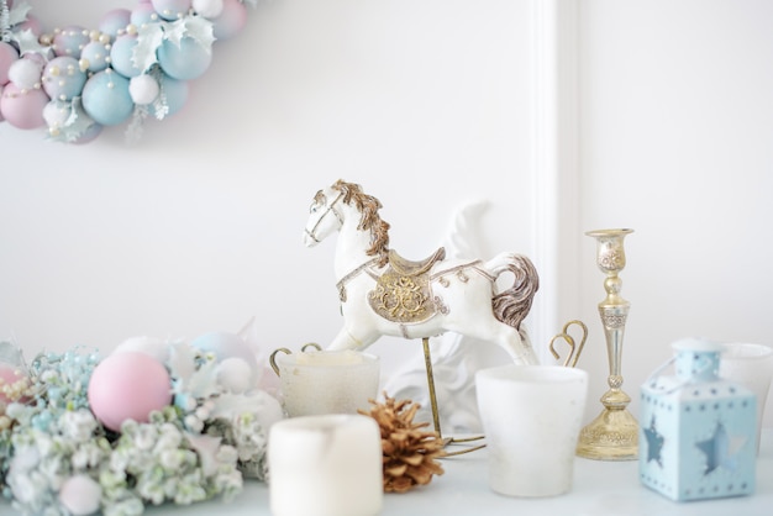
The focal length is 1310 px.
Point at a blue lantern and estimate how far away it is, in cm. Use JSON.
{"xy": [697, 428], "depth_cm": 103.8}
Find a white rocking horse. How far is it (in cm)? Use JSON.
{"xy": [417, 287], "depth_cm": 116.4}
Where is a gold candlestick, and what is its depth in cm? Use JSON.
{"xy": [614, 400], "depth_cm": 121.2}
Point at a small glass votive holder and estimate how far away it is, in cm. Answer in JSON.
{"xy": [326, 380], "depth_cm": 112.0}
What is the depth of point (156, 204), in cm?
135.6
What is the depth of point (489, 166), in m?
1.369
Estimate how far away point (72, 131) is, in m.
1.277
